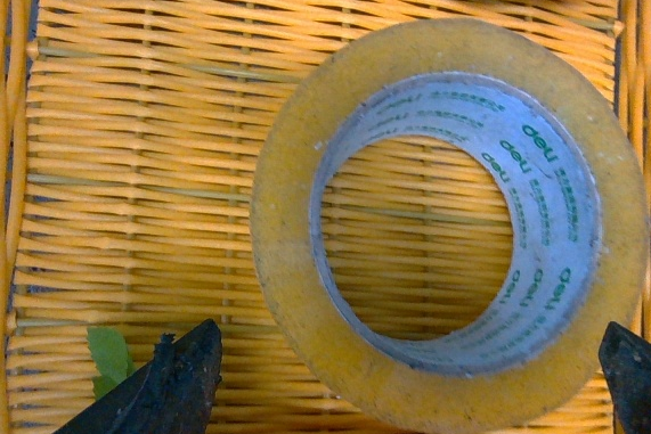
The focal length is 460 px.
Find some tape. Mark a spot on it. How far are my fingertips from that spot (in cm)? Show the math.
Where the fingertips would meet: pixel (410, 338), depth ≈ 10.2 cm
Tape: pixel (464, 82), depth ≈ 12.5 cm
Ahead = object depth − fingertip depth = 12.5 − 10.2 = 2.3 cm
Right of the fingertips ≈ 1.8 cm
Down from the fingertips ≈ -6.6 cm
Distance = √(ahead² + right² + down²) = √(2.3² + 1.8² + (-6.6)²) = 7.2 cm
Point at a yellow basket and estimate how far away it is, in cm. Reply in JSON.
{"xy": [138, 122], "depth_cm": 15.3}
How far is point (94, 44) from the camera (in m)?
0.153
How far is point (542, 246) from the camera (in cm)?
15.0
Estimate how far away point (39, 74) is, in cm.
15.0
